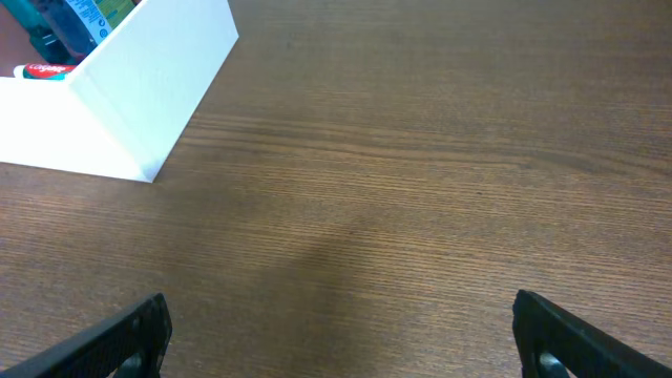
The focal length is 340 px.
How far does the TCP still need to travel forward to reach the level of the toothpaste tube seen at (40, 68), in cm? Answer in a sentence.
Projected onto the approach axis, the distance from the fingertips to the toothpaste tube seen at (40, 68) comes to 24.4 cm.

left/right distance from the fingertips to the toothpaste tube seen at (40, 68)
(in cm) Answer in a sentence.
Lining my fingers up with the toothpaste tube seen at (40, 68) takes a sideways move of 26.2 cm left.

